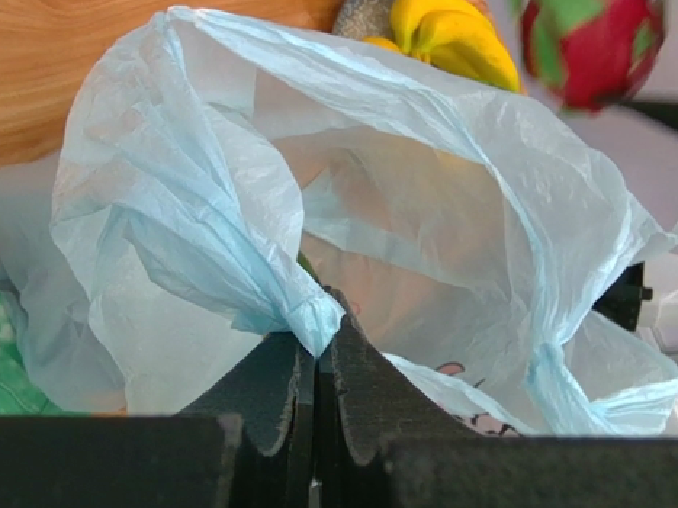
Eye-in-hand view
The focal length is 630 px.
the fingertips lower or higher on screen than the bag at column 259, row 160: lower
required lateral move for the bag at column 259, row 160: left
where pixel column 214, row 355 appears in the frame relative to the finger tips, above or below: below
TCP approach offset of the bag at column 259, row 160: 0.5 in
